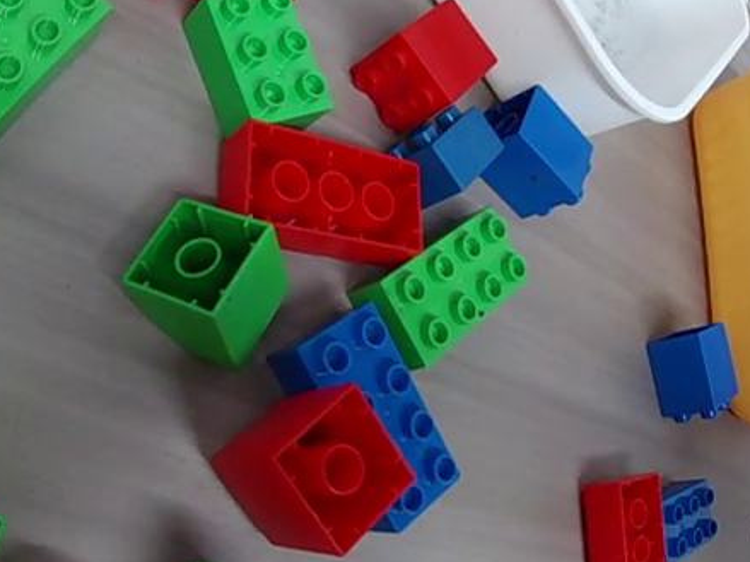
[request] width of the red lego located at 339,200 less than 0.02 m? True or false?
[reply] False.
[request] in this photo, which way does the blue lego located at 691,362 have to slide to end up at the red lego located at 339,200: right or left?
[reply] Left.
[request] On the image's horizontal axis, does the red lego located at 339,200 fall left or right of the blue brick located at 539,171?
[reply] Left.
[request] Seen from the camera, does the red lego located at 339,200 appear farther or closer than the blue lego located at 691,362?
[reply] Closer.
